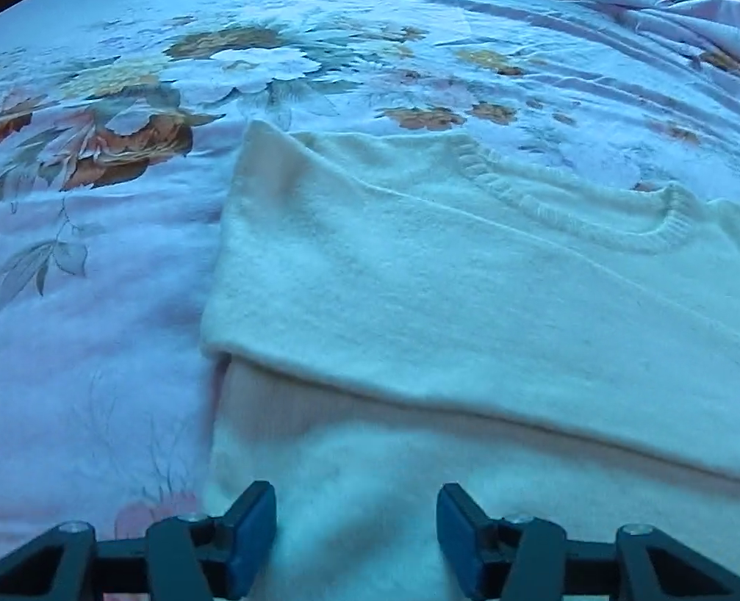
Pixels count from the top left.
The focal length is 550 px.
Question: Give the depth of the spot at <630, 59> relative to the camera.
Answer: 648 mm

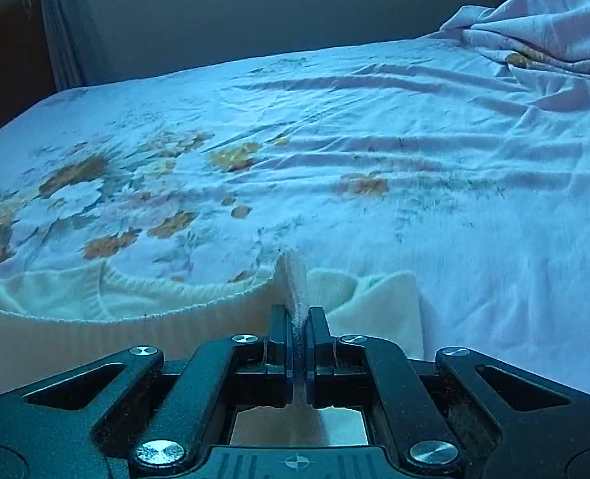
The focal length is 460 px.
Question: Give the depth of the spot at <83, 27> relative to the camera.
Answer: 1732 mm

